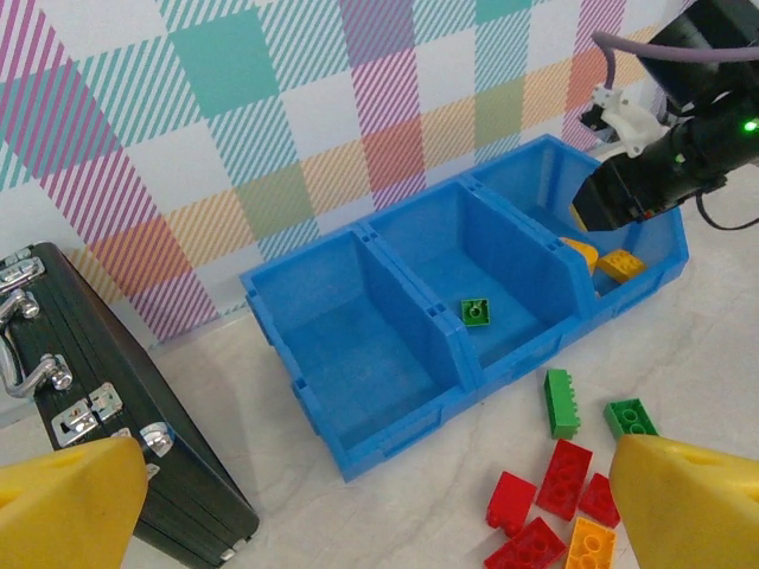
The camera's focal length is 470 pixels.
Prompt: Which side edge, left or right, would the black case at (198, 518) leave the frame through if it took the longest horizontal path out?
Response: right

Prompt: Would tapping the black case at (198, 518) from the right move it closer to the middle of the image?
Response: no

